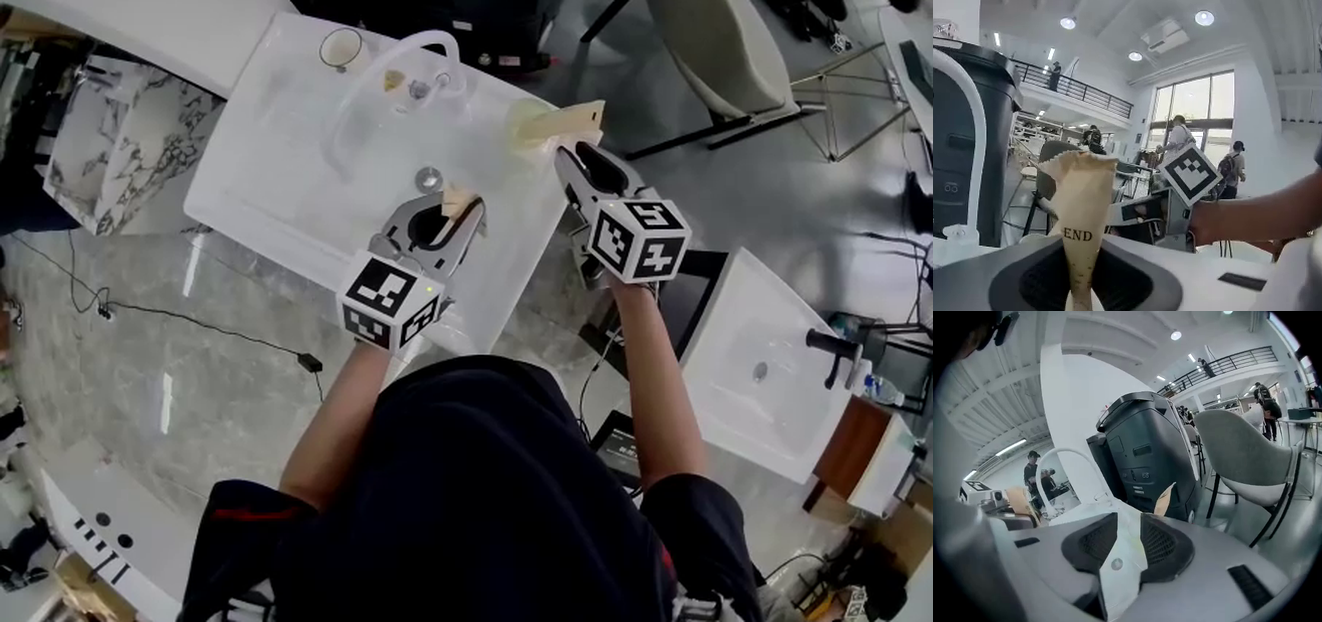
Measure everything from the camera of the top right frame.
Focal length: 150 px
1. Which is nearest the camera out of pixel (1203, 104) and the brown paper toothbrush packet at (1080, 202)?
The brown paper toothbrush packet at (1080, 202)
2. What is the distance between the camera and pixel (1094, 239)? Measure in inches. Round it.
3 inches
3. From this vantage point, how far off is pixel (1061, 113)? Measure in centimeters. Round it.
550 centimeters
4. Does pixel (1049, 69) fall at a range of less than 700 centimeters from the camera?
Yes
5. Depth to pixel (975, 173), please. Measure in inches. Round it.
6 inches
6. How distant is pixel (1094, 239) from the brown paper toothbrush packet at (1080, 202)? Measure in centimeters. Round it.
2 centimeters
